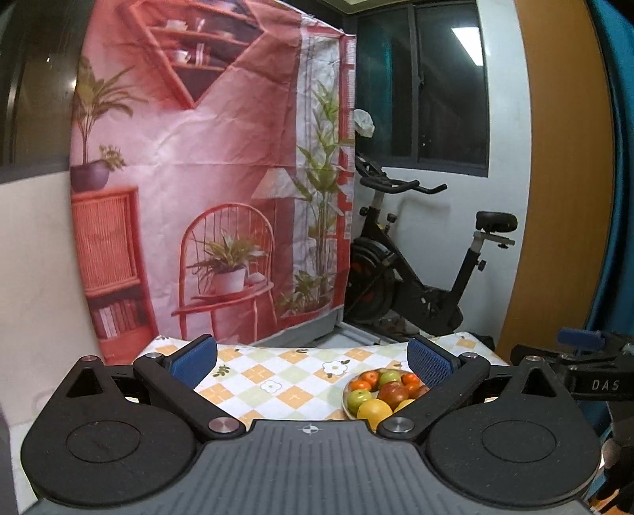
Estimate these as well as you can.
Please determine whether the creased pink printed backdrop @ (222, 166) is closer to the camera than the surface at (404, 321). Yep.
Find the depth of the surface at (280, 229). 1.19 m.
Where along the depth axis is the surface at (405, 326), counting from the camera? 1.68 m.
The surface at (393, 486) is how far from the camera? 0.04 m.
